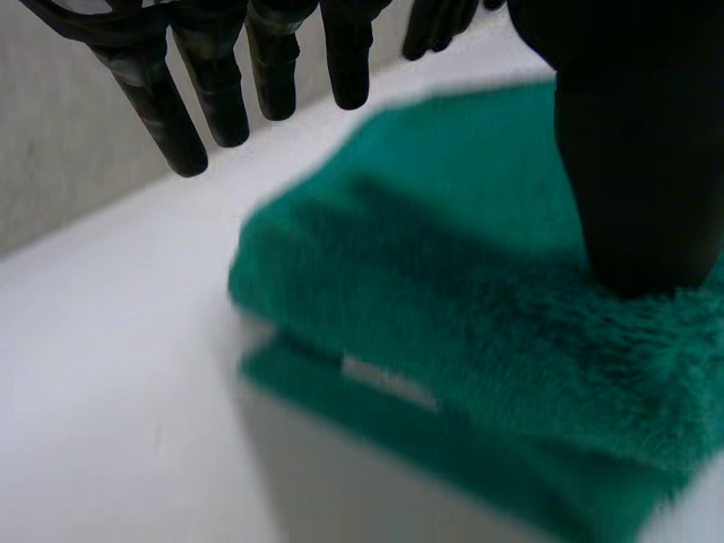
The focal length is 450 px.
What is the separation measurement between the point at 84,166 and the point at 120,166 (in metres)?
0.042

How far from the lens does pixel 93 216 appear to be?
585mm

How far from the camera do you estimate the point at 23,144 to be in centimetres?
53.8

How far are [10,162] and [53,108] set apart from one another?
3.32 inches

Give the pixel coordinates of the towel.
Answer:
(453,307)

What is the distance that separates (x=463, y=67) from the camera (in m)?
0.519

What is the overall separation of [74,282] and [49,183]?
0.920ft

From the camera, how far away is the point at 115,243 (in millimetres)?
424

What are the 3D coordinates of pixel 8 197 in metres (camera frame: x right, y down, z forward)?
(-0.442, -0.097, 0.549)

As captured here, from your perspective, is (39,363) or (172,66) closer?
(39,363)

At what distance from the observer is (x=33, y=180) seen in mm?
555

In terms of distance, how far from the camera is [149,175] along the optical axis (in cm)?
61.6

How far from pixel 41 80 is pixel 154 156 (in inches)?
5.71

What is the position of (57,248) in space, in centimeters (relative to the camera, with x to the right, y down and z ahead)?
(-34.8, -3.1, 50.0)

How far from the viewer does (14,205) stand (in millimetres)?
554

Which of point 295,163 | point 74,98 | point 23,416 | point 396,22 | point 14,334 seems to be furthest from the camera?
point 396,22

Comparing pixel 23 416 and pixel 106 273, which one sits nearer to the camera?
pixel 23 416

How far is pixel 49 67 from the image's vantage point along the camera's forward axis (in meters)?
0.525
